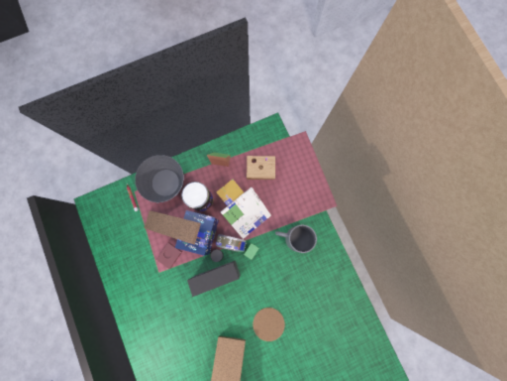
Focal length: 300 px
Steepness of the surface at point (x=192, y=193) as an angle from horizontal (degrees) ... 0
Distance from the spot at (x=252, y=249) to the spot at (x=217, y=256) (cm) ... 10.5
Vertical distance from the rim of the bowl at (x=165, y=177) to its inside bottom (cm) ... 6.3
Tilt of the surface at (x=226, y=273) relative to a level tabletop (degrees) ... 0
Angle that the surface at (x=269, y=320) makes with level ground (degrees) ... 0
